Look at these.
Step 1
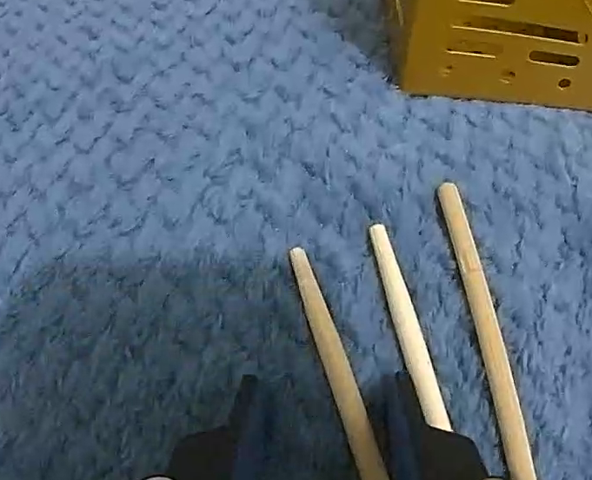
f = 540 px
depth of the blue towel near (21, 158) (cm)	17.2
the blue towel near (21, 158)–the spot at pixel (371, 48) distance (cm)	13.7
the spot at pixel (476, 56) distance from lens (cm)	16.8
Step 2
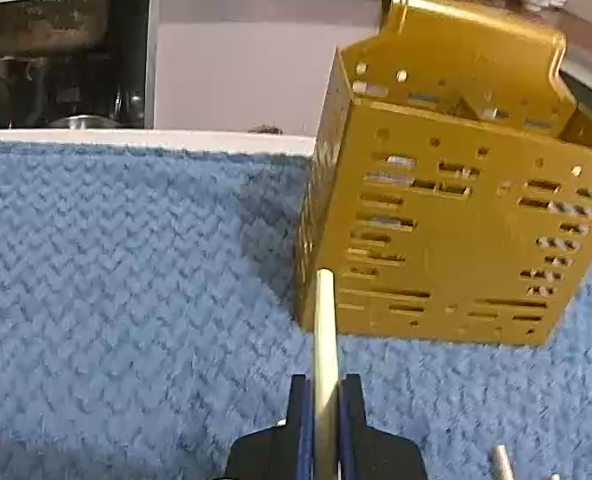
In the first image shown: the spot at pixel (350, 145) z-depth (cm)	16.7
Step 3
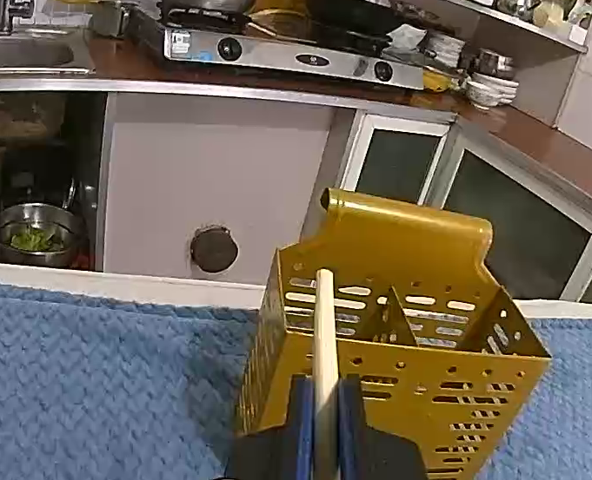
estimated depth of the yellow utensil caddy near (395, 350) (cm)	24.5
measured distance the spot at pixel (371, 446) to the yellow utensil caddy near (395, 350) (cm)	16.1
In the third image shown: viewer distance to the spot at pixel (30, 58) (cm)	98.2
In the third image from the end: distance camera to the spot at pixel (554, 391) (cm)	12.1
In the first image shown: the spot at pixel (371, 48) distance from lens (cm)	19.9
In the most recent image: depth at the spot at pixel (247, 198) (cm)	131.3
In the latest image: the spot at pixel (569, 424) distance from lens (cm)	41.0
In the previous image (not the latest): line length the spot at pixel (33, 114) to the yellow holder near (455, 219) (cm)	123.2
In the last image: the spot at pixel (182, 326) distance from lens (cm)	40.7
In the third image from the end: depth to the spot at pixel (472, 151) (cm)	16.8
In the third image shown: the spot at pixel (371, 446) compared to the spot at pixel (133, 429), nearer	spot at pixel (371, 446)
